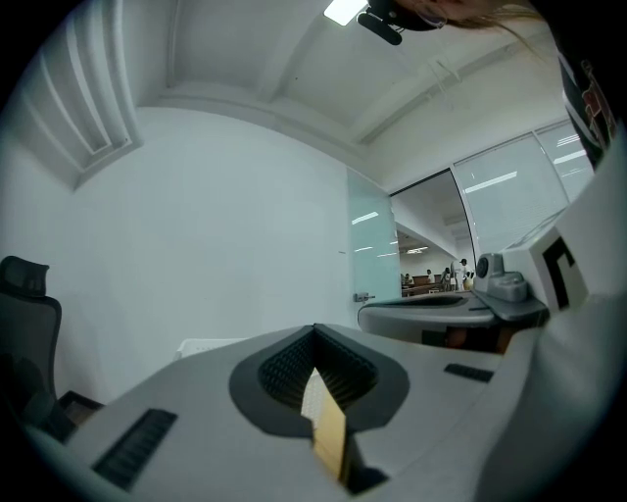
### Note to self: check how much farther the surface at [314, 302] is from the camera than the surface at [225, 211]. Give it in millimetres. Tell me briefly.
Approximately 248 mm.

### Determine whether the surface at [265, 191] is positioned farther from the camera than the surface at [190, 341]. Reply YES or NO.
YES.

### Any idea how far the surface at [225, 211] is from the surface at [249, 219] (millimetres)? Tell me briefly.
~170 mm

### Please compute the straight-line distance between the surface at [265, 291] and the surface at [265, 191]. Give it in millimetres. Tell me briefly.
Around 751 mm, point to point.

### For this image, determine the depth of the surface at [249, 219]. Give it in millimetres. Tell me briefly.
983 mm or so.

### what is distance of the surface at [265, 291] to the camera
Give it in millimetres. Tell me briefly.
Close to 963 mm.

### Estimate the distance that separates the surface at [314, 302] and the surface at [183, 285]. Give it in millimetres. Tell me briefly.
About 927 mm.

